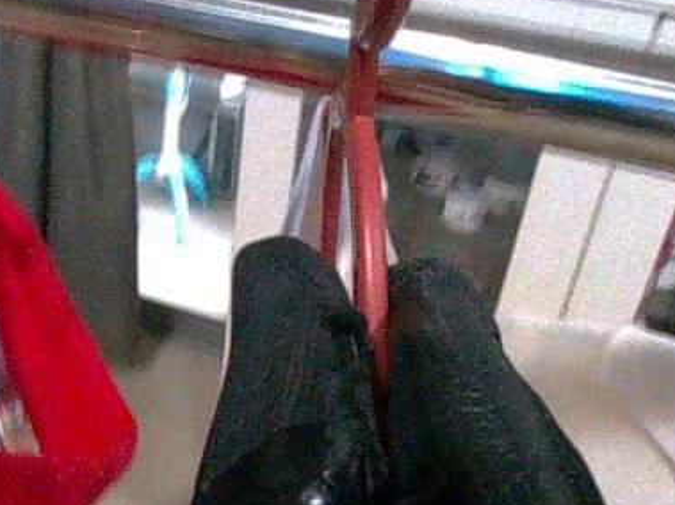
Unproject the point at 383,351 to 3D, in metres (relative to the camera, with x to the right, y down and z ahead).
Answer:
(0.005, 0.010, 0.077)

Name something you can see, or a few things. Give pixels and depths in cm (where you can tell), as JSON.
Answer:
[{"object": "red hanger", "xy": [373, 34]}, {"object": "rail", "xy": [178, 13], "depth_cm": 14.8}]

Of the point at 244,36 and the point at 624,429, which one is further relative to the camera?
the point at 624,429

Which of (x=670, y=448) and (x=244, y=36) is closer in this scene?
(x=244, y=36)

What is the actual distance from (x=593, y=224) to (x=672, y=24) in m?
0.213

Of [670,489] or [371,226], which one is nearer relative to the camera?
[371,226]

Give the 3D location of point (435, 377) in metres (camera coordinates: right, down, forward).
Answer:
(0.009, 0.012, 0.068)

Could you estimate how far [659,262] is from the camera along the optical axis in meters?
0.767

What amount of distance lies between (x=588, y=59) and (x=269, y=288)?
89 mm

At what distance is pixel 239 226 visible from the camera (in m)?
0.855

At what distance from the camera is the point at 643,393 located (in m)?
0.235

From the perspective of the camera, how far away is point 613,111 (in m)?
0.134

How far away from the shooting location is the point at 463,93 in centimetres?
13.6

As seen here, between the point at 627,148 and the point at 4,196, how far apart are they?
20.4cm

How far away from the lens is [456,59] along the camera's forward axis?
0.136 metres

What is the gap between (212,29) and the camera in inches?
5.76

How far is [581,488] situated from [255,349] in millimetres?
32

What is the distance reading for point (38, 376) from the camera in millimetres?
237
